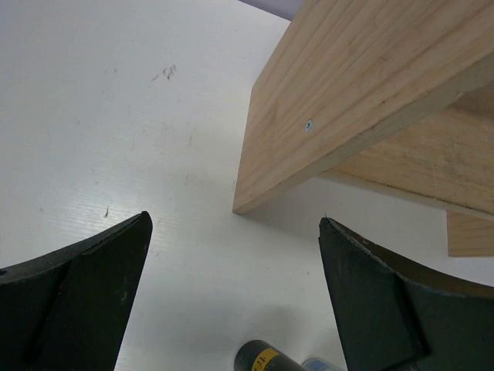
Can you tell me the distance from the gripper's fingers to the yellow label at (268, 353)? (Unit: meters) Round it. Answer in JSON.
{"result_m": 0.24}
